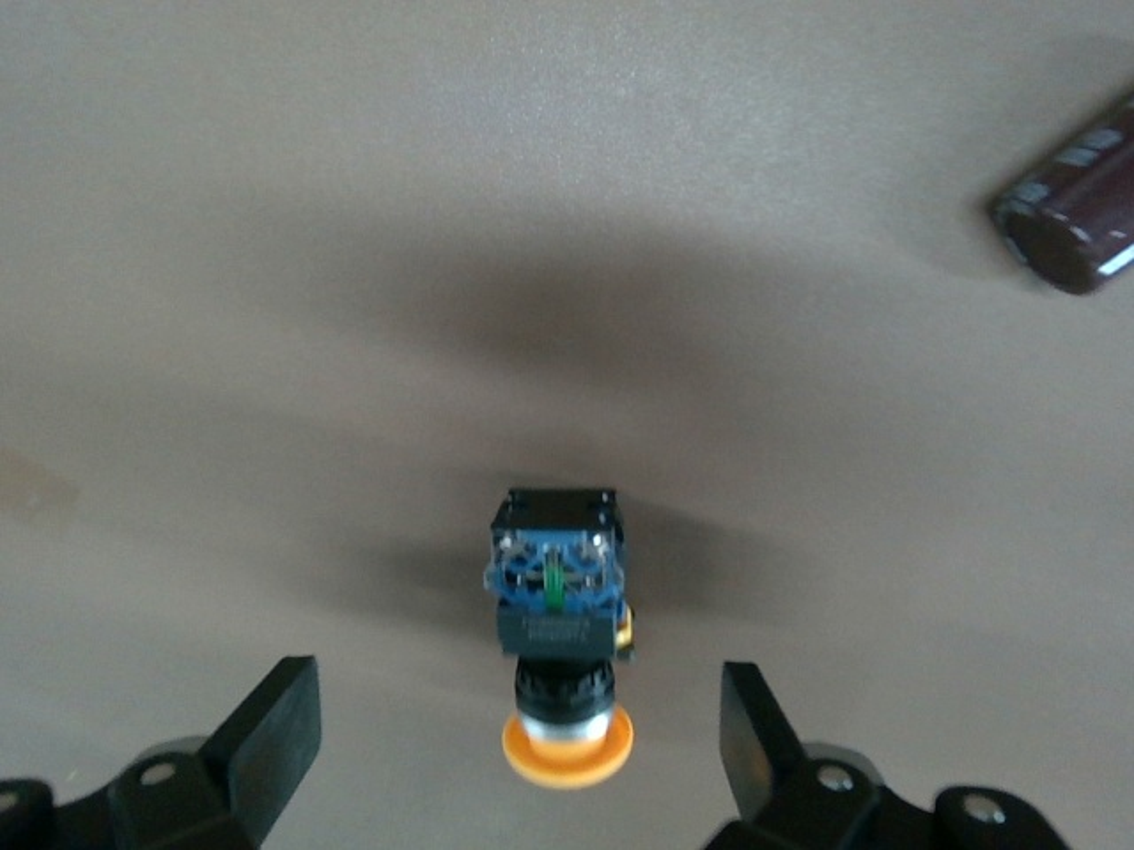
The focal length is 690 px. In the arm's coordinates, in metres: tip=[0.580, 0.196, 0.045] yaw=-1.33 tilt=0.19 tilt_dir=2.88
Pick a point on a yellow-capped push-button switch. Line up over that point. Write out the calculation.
Yellow-capped push-button switch: pixel (557, 611)
Spot straight below the gripper: (536, 632)
Offset right in the image ≈ 0.006 m
Offset up in the image ≈ 0.006 m
Image right, in the arm's axes = (cos(yaw), sin(yaw)) = (cos(-1.33), sin(-1.33)) = (0.238, -0.971)
Image up, in the arm's axes = (-sin(yaw), cos(yaw)) = (0.971, 0.238)
Move = offset right * image right + offset up * image up = 0.006 * (0.238, -0.971) + 0.006 * (0.971, 0.238) = (0.007, -0.004) m
New position = tip + move = (0.580, 0.196) + (0.007, -0.004) = (0.587, 0.192) m
Distance to move = sqrt(0.007^2 + (-0.004)^2) = 0.008 m
Lined up before the move (within 0.02 m)? 0.008 < 0.02, so yes
